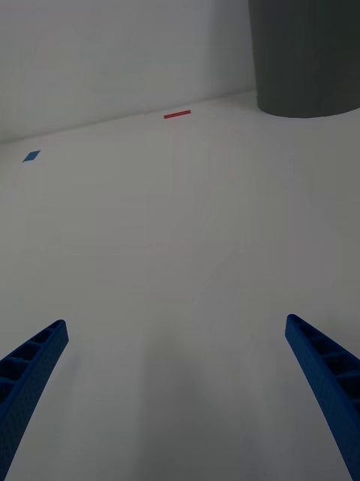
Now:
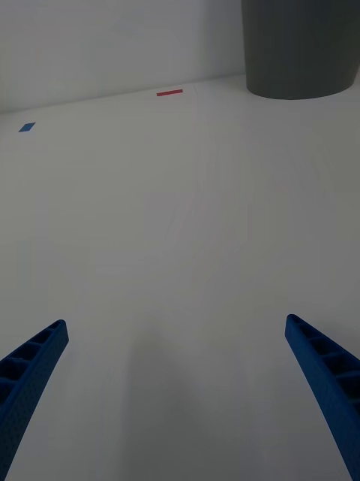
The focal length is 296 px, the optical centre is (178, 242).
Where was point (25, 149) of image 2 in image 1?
[29, 179]
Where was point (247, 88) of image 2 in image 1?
[258, 106]
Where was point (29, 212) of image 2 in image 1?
[31, 252]
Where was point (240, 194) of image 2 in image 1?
[263, 227]
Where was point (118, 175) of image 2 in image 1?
[127, 207]
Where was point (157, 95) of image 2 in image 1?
[164, 117]
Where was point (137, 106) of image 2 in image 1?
[144, 129]
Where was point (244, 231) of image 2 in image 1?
[273, 274]
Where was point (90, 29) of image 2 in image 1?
[94, 54]
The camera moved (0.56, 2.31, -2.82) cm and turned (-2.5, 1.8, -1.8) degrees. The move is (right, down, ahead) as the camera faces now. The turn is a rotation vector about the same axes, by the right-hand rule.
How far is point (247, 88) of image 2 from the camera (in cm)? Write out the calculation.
Same point in image 1: (258, 106)
Lens distortion: small
With the camera's turn undone = (258, 106) rotated by (2.5, -1.8, 1.8) degrees = (254, 94)
Disparity in x = 254 - 247 = 7 px, too small to triangulate
Depth by eye ≈ 47.0 cm
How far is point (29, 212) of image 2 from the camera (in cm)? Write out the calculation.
Same point in image 1: (31, 252)
Lens distortion: small
With the camera's turn undone = (31, 252) rotated by (2.5, -1.8, 1.8) degrees = (19, 234)
Disparity in y = 234 - 212 = 22 px
Pixels from centre = 234 - 242 = -8 px
Depth = (focal length * move down - pixels from centre * move ahead) / disparity = (296 * 2.31 - (-8) * (-2.82)) / 22 = (683.76 - 22.56) / 22 = 661.2 / 22 = 30.1 cm
